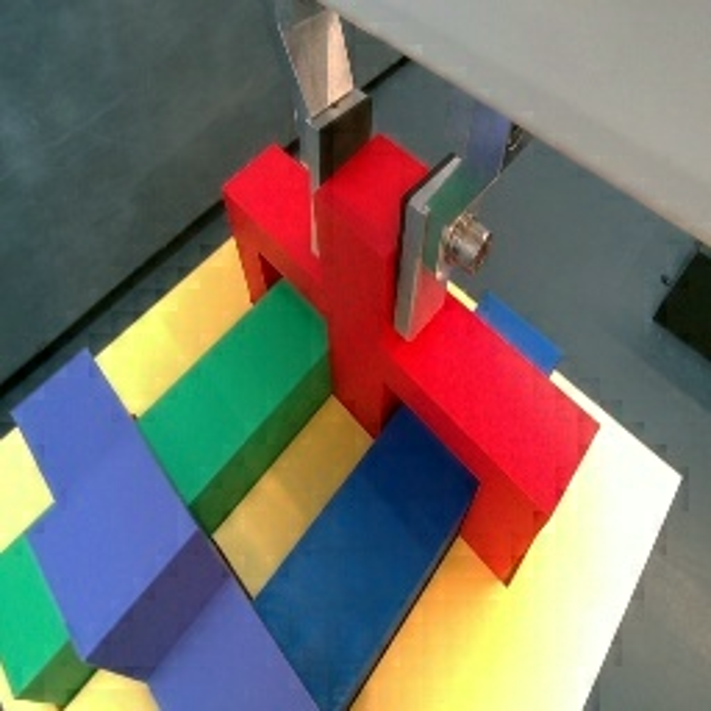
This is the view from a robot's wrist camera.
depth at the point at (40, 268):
273 mm
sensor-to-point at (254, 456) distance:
175 mm
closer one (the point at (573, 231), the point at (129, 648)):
the point at (129, 648)
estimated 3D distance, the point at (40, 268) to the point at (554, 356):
299 mm
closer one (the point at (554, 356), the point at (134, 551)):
the point at (134, 551)
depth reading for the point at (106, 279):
294 mm
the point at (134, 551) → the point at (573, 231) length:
327 mm
